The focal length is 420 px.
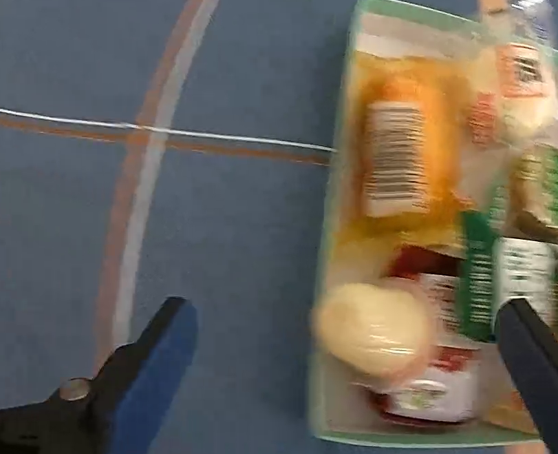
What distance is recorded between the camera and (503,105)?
19.4 cm

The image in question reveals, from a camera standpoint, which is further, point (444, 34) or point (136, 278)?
point (444, 34)

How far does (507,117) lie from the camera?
0.195 meters

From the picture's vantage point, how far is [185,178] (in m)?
0.214

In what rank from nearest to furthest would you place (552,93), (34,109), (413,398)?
(413,398) < (552,93) < (34,109)

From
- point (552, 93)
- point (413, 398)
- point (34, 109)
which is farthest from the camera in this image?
point (34, 109)

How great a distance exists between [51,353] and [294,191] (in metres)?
0.150

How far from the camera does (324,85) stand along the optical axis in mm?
233

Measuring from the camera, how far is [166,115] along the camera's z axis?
224 mm

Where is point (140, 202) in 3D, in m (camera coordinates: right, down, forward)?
(-0.071, -0.011, 0.209)

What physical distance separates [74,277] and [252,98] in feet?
0.444

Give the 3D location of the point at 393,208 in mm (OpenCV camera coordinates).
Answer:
(48, -8, 174)

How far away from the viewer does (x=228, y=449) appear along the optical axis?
17.7 cm

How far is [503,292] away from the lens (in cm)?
14.9

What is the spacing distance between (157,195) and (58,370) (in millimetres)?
103

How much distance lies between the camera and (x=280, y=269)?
203mm

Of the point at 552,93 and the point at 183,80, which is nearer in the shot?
the point at 552,93

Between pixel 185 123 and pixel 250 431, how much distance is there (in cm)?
15.9

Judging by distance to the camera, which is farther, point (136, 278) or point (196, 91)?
point (196, 91)

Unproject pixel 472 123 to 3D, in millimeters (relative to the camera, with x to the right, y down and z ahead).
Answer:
(104, -55, 207)

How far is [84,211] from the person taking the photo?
0.205m

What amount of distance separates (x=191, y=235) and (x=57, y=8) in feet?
0.649

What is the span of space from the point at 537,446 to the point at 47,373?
0.258 metres
